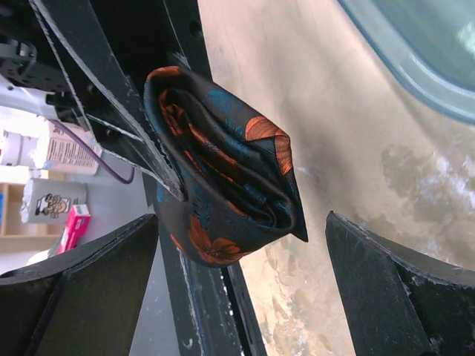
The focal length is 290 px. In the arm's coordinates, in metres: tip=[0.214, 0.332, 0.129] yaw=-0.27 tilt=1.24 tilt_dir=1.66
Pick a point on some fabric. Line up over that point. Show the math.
Fabric: pixel (231, 155)
Where the gripper would land: (240, 217)
Gap right in the image ≈ 0.011 m, after correcting for the viewing angle (in raw pixels, the point is left of the landing spot)
Gap up in the image ≈ 0.027 m
Image right, in the arm's axes = (cos(yaw), sin(yaw)) = (cos(-0.27), sin(-0.27)) = (0.964, -0.267)
Image up, in the arm's axes = (-sin(yaw), cos(yaw)) = (0.267, 0.964)
Move = gap right × image right + gap up × image up = 0.011 × (0.964, -0.267) + 0.027 × (0.267, 0.964) = (0.018, 0.023) m
New position = tip + move = (0.214, 0.332) + (0.018, 0.023) = (0.232, 0.355) m
Length of the move = √(0.018² + 0.023²) = 0.029 m
Lined up to begin with (within 0.02 m)? 0.029 ≥ 0.02, so no
